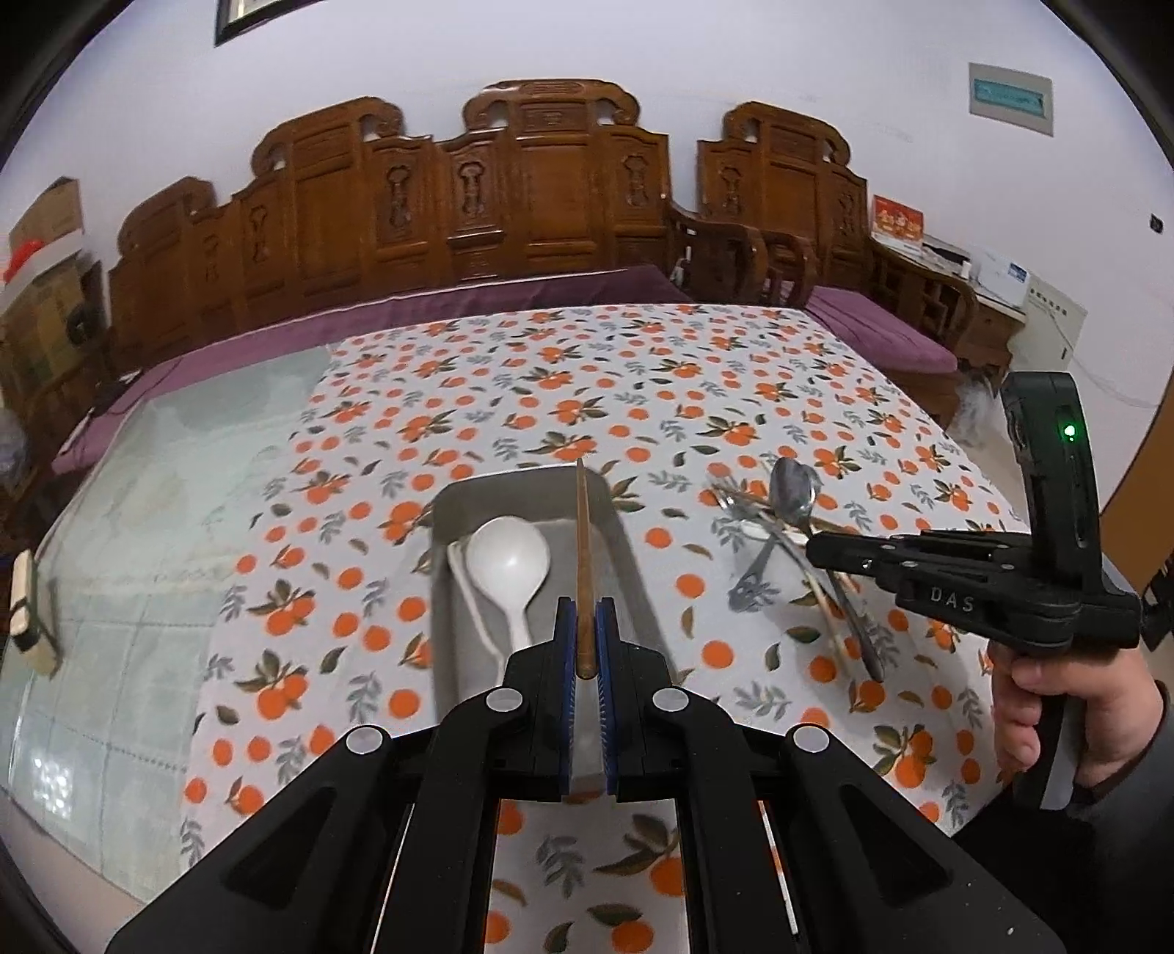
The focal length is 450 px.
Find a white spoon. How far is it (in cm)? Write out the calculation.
Position in the image: (507, 555)
Endpoints: (486, 595), (549, 561)
Apparent size = √((549 − 486)² + (595 − 561)²) = 72 px
Real size ≈ 4.9 cm
Distance from the camera = focal length × real size ÷ apparent size = 450 × 4.9 ÷ 72 = 30.6 cm
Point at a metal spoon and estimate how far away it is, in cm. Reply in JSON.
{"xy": [792, 481], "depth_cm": 24.2}
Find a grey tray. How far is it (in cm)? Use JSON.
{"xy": [540, 494], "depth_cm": 33.3}
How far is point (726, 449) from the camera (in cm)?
43.1
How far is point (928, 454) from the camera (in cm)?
44.0
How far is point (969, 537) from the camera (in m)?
0.175
